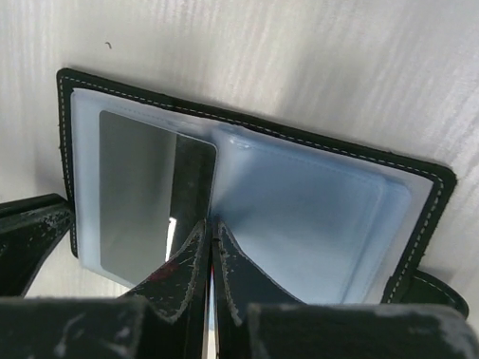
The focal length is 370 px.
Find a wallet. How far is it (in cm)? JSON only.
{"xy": [334, 217], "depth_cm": 13.5}
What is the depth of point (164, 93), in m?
0.147
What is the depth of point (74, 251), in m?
0.204
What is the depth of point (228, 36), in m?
0.128
